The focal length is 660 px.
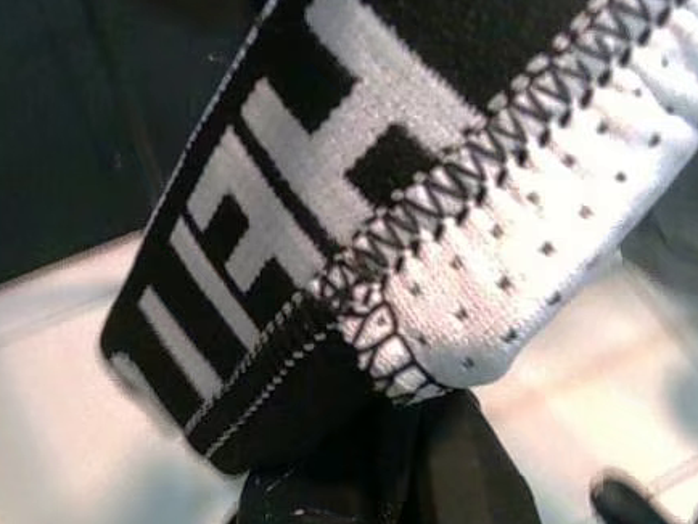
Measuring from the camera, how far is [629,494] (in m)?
0.720

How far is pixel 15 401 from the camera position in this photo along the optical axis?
767 mm

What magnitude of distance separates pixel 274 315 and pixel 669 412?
877 millimetres

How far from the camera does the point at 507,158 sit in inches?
2.40

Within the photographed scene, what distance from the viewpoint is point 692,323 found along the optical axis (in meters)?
0.892

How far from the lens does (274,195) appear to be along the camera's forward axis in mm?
66

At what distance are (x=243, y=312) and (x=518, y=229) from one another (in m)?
0.030

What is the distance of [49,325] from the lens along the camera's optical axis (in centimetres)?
81.8

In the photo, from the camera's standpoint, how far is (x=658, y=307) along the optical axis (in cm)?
89.8

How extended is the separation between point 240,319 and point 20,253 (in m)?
0.893

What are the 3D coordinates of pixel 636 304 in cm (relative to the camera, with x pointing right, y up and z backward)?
(37.7, -5.7, -89.7)

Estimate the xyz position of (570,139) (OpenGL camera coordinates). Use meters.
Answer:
(0.020, 0.011, -0.062)

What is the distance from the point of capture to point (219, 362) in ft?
0.246

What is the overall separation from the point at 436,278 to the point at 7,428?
0.834m

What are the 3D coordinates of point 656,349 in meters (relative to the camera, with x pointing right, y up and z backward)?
(0.391, -0.112, -0.868)

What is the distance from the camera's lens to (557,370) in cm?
84.3

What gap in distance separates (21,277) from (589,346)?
74.4 centimetres
